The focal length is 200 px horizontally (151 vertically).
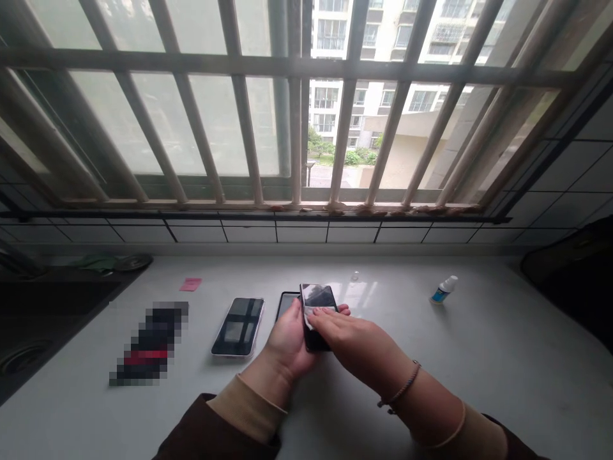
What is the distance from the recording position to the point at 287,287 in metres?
0.52

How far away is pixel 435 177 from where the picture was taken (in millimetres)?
773

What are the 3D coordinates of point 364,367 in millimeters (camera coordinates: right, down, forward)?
(74, 232, 257)

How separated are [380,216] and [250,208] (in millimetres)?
362

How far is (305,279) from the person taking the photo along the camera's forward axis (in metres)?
0.55

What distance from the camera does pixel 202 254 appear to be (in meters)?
0.65

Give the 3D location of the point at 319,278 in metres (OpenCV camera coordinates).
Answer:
(0.036, 0.174, 0.553)

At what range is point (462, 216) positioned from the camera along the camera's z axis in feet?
1.89

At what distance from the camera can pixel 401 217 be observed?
57.7cm

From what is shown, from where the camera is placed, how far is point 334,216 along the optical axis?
56.7cm

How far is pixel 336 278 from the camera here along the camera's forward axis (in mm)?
556

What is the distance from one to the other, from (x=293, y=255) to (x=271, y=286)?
153 millimetres

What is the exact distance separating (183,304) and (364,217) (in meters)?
0.53

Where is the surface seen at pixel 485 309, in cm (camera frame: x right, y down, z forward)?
(41.3, 24.4, 46.5)

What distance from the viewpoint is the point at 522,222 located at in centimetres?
59.0
